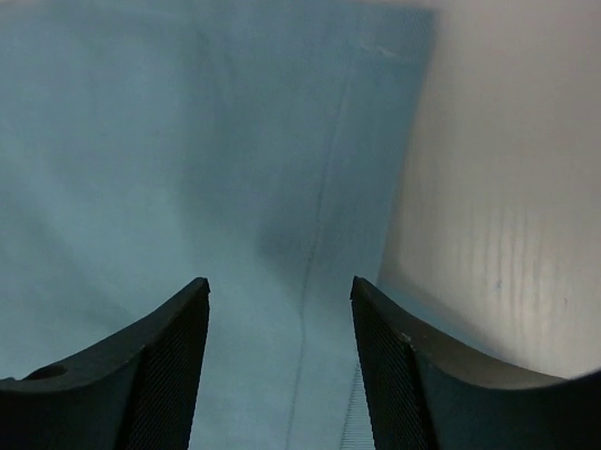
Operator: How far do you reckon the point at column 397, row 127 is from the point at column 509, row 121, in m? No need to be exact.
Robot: ~0.04 meters.
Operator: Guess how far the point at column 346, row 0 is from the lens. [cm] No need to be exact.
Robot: ~18 centimeters.
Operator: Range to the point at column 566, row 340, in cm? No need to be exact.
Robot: ~18 centimeters.
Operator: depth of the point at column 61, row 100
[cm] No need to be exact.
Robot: ~23 centimeters.
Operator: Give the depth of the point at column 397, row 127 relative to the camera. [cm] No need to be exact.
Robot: ~18 centimeters.
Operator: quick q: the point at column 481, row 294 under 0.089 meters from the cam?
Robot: No.
